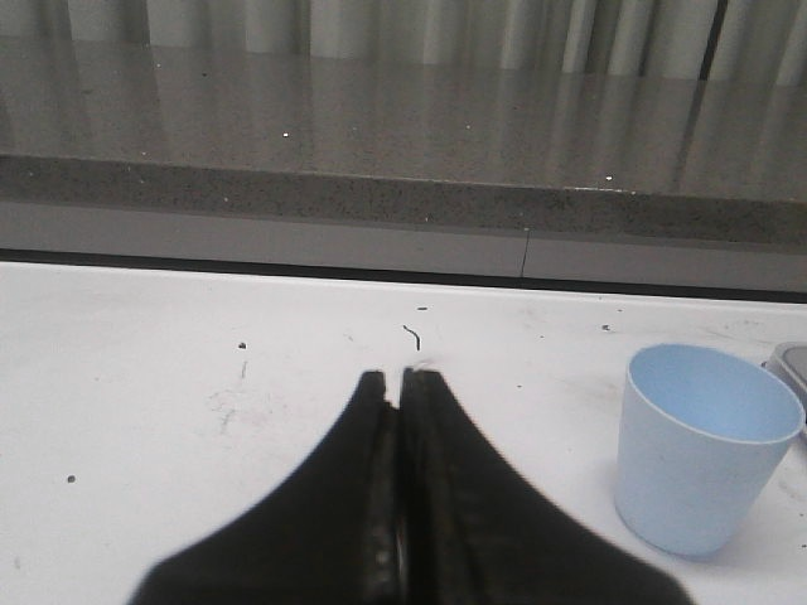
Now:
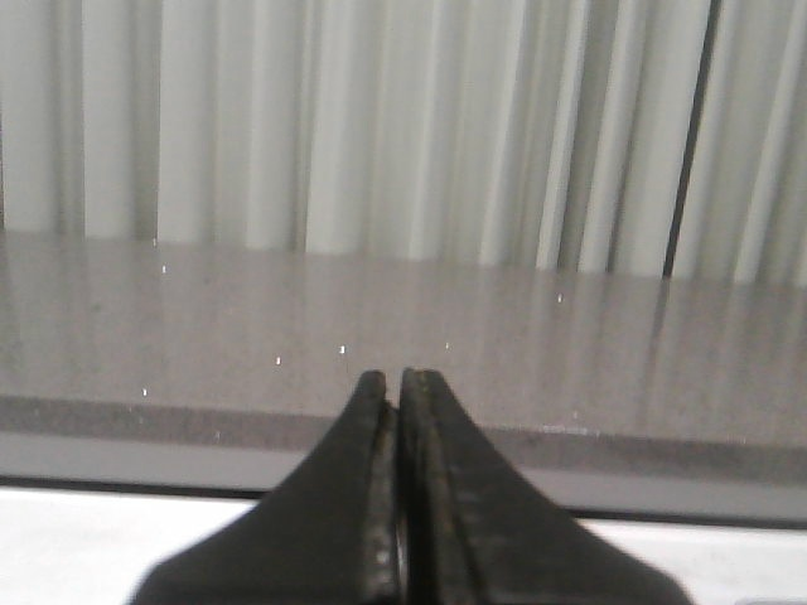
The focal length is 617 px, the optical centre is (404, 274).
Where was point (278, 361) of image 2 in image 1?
[285, 134]
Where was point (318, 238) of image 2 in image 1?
[323, 45]
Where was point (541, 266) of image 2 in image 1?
[567, 70]
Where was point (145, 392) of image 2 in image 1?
[144, 154]
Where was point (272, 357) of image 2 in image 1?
[280, 132]
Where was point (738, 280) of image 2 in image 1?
[780, 83]
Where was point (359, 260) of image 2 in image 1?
[369, 63]
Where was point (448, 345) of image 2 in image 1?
[468, 127]
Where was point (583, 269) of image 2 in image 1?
[612, 72]
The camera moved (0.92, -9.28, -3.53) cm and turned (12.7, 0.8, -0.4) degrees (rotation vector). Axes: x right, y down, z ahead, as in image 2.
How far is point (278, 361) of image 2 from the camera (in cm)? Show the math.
Match in image 1: (285, 134)
Lens distortion: small
Corrected for the turn = (285, 134) rotated by (-12.7, -0.8, 0.4) degrees = (280, 272)
Parallax in y = 272 − 361 = -89 px
Pixels from centre = 272 − 274 = -2 px
Depth = (focal length × move down − pixels from centre × move ahead) / parallax = (617 × (-9.28) − (-2) × (-3.53)) / (-89) = (-5725.76 − 7.06) / (-89) = -5732.82 / (-89) = 64.4 cm
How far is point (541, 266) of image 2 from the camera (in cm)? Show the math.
Match in image 1: (567, 70)
Lens distortion: small
Corrected for the turn = (567, 70) rotated by (-12.7, -0.8, 0.4) degrees = (551, 215)
Parallax in y = 215 − 266 = -51 px
Pixels from centre = 215 − 274 = -59 px
Depth = (focal length × move down − pixels from centre × move ahead) / parallax = (617 × (-9.28) − (-59) × (-3.53)) / (-51) = (-5725.76 − 208.27) / (-51) = -5934.03 / (-51) = 116.4 cm
